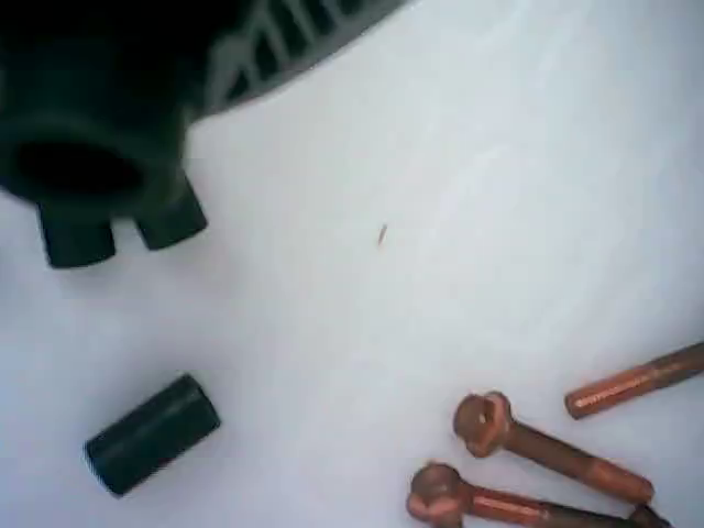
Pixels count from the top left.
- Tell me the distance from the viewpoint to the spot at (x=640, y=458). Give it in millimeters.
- roughly 270 millimetres
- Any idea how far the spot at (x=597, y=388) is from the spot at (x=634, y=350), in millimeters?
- roughly 30 millimetres
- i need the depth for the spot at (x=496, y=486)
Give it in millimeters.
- roughly 273 millimetres
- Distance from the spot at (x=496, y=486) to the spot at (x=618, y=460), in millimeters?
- roughly 67 millimetres
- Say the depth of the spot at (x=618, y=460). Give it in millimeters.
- roughly 271 millimetres
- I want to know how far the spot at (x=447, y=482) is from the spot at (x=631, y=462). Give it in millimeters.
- roughly 101 millimetres
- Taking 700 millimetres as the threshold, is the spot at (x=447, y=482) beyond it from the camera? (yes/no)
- no
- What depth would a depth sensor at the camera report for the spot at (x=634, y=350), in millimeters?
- roughly 278 millimetres
